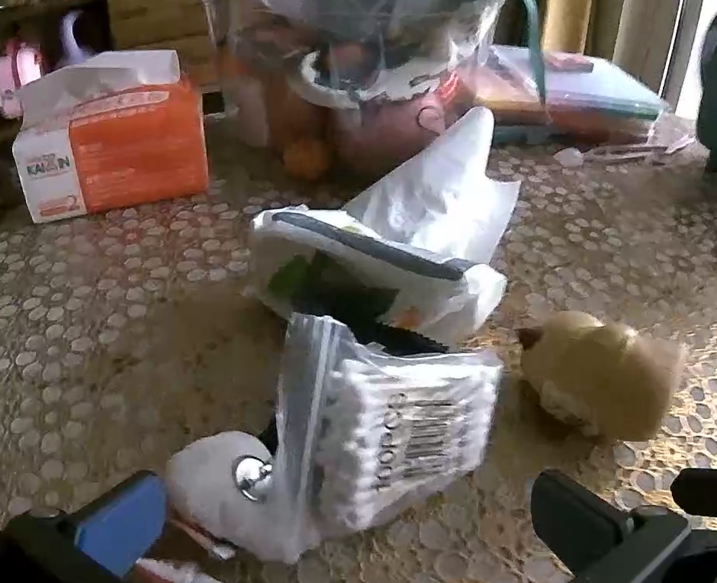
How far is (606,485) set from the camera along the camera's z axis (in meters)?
0.217

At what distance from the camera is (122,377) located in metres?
0.257

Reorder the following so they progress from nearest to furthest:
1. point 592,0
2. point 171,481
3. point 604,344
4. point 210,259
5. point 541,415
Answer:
point 171,481, point 604,344, point 541,415, point 210,259, point 592,0

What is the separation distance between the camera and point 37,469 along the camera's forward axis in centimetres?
21.3

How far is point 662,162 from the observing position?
46.3 cm

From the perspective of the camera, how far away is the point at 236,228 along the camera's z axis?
352 millimetres

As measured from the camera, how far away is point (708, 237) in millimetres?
374

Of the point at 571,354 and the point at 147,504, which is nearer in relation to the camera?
the point at 147,504

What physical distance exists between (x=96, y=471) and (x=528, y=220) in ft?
0.989

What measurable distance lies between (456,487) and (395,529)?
32mm

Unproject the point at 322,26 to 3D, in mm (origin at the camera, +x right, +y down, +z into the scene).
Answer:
(-22, -170, 338)

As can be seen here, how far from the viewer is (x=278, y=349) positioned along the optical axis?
27.4 cm

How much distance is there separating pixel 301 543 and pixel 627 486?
0.141 meters

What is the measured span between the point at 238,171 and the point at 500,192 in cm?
18.8

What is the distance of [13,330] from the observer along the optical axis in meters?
0.278

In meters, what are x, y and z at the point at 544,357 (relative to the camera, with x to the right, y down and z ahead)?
(0.079, 0.027, 0.233)

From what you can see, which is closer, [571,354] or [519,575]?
[519,575]

